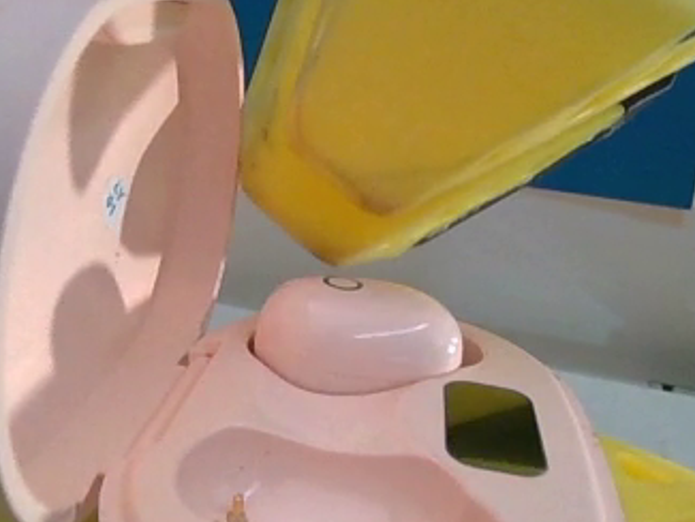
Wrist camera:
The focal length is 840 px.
From the camera's view, does putting your hand on the left side of the lid and pushing move the lid toward the pink earbud near 334,334? -> yes
Using only one horizontal arrow key, which one, right or left, walks a crosshair from the lid onto the pink earbud near 334,334? -> right
